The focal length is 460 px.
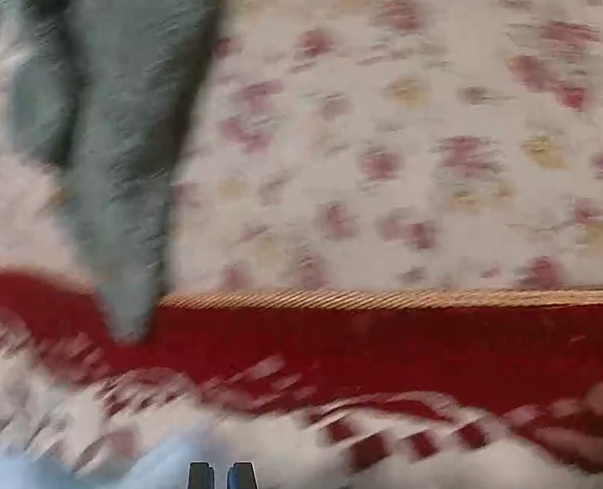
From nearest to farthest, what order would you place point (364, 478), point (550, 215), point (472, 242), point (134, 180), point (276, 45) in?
point (364, 478) → point (550, 215) → point (472, 242) → point (276, 45) → point (134, 180)

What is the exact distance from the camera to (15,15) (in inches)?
15.67

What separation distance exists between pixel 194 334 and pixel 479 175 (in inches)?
11.76

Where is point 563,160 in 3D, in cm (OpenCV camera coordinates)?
(17.4, -6.5, 26.9)

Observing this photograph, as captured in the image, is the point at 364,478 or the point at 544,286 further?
the point at 544,286

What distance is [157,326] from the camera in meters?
0.458

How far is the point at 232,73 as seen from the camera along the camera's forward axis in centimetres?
39.9

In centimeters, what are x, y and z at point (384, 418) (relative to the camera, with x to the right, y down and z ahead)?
(5.7, 10.9, 28.2)

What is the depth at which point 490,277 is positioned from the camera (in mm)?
305

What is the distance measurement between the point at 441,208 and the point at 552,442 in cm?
16.9

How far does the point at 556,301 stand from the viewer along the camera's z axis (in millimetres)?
278

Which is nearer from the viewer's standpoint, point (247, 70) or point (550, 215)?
point (550, 215)

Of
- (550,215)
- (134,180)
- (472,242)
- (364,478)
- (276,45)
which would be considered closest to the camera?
(364,478)

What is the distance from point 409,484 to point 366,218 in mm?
191

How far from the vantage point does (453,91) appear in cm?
30.3

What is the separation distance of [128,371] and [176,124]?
0.878 feet

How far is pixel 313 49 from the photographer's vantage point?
0.351 m

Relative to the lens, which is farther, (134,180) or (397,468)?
(134,180)

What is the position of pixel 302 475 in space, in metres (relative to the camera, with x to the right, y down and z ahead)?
(0.004, 0.140, 0.257)

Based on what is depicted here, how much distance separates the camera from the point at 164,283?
1.488ft

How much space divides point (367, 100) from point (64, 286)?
44.2cm

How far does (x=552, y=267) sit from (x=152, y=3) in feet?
1.273

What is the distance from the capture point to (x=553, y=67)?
10.43 inches
